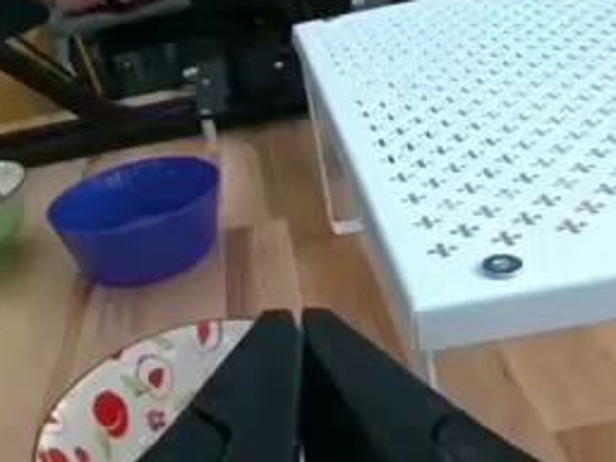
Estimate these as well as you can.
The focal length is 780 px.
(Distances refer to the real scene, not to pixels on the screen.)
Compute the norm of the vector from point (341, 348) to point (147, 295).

Approx. 40.5 cm

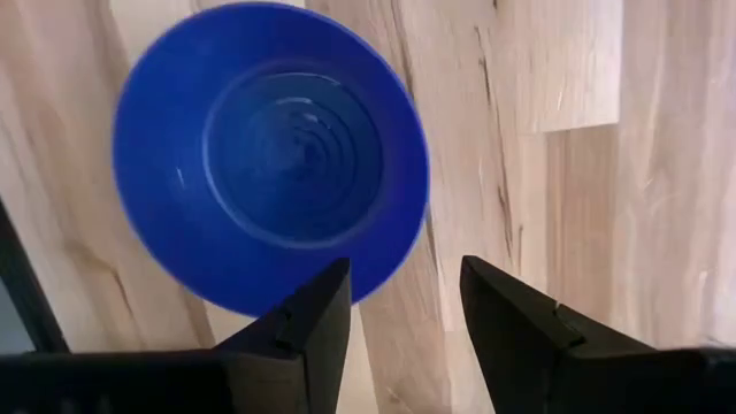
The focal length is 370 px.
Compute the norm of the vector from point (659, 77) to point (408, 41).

Approx. 11.0 cm

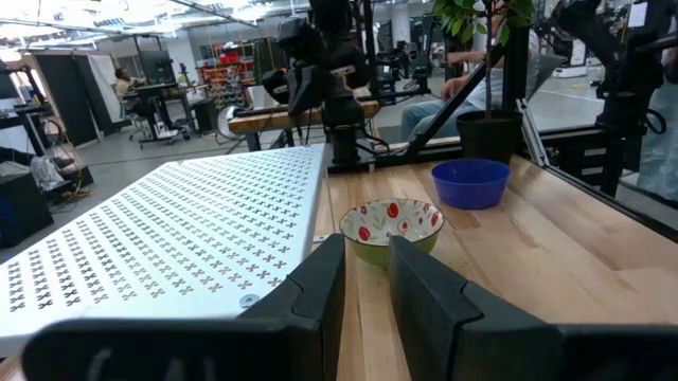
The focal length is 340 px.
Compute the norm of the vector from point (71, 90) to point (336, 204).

Approx. 421.8 cm

